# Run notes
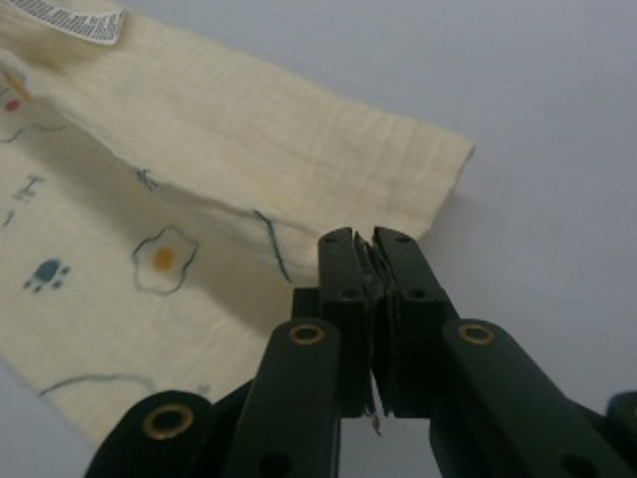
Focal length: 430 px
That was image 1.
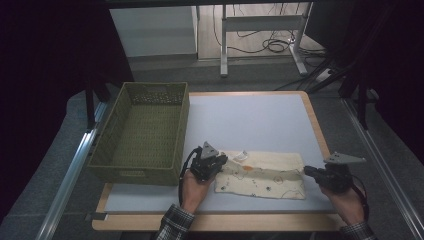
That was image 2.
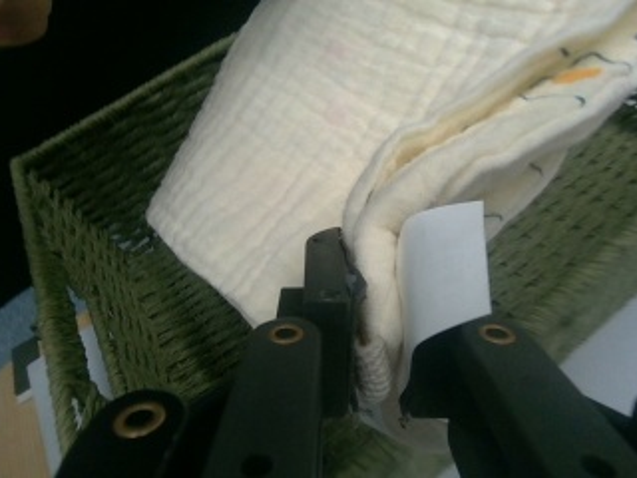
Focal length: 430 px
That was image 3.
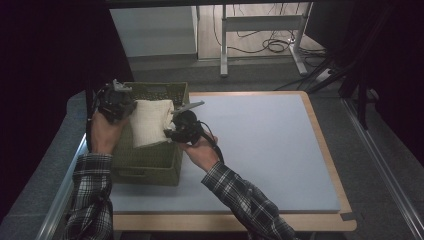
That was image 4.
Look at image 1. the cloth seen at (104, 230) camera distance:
0.18 meters
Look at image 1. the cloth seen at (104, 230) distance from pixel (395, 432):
0.14 meters
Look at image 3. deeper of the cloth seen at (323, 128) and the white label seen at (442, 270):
the cloth
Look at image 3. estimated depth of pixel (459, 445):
0.07 meters
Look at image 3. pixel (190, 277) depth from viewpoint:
0.31 meters
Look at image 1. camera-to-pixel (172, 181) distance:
0.17 meters
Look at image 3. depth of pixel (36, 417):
0.29 meters
